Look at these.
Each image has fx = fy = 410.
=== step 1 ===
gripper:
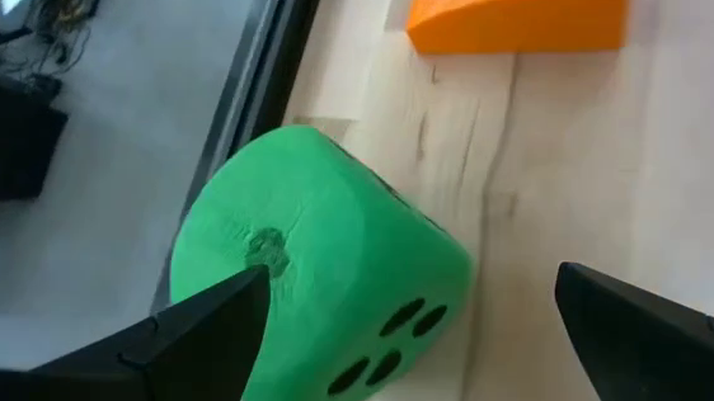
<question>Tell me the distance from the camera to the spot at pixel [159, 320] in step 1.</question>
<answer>Roughly 7.5cm.</answer>
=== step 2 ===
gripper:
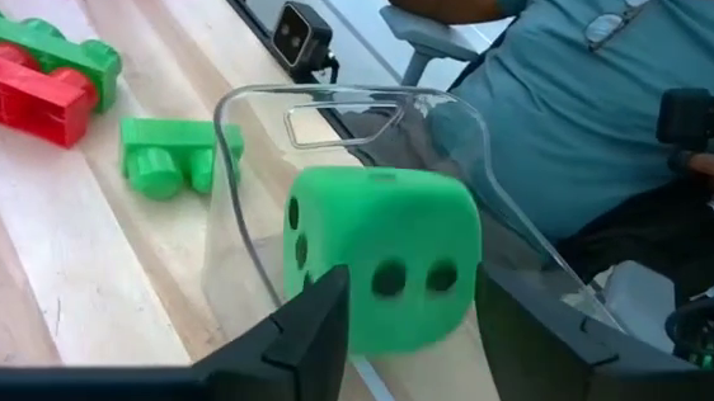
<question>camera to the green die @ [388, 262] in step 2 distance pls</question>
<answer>Roughly 14.0cm.</answer>
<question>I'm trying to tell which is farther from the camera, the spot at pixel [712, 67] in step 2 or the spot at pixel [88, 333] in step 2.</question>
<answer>The spot at pixel [712, 67] in step 2.</answer>
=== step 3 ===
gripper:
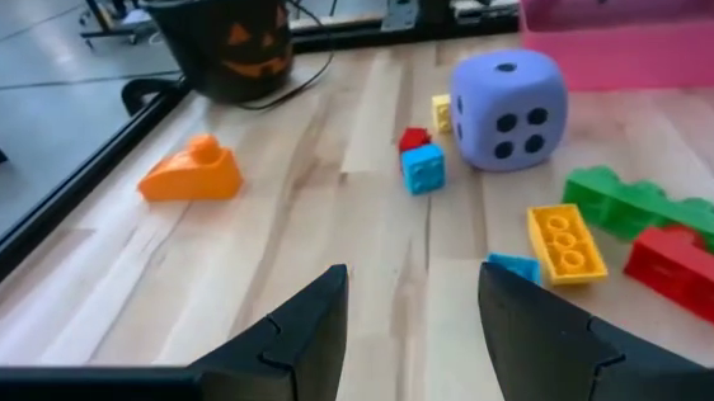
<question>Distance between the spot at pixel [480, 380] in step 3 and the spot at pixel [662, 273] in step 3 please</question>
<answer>Roughly 12.5cm.</answer>
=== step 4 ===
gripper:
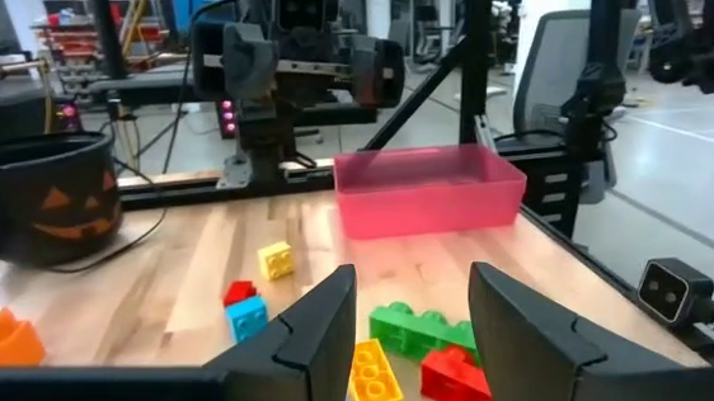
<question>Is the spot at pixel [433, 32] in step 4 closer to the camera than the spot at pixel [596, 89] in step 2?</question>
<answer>Nope.</answer>
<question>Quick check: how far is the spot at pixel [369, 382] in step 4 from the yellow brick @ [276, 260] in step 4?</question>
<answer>Roughly 20.3cm.</answer>
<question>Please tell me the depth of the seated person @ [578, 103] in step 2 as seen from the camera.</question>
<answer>Roughly 60.6cm.</answer>
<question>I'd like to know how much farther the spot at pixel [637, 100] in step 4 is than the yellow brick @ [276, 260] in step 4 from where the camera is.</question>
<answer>Roughly 387.6cm.</answer>
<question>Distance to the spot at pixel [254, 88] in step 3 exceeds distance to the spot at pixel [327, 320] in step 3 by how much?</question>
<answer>Roughly 45.1cm.</answer>
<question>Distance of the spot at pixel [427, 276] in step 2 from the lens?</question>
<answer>Roughly 14.5cm.</answer>
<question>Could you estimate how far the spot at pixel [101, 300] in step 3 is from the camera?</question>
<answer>Roughly 32.0cm.</answer>
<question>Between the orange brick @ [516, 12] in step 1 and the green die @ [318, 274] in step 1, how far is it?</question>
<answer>Roughly 13.1cm.</answer>
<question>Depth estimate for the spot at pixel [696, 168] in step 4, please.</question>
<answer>Roughly 287.0cm.</answer>
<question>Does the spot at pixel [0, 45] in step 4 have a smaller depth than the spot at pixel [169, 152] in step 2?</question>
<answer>Nope.</answer>
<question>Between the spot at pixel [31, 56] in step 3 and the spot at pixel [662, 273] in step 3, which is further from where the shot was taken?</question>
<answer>The spot at pixel [31, 56] in step 3.</answer>
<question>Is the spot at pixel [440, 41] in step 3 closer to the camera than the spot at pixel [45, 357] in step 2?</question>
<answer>Nope.</answer>
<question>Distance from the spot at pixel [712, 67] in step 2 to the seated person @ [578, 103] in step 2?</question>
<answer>Roughly 17.1cm.</answer>
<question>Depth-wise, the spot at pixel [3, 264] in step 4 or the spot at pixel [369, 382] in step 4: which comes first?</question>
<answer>The spot at pixel [369, 382] in step 4.</answer>
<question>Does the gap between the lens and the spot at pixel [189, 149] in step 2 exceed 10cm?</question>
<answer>Yep.</answer>
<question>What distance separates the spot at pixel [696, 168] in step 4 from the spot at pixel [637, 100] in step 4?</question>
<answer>Roughly 178.9cm.</answer>
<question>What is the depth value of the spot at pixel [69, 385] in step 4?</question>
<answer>Roughly 3.6cm.</answer>
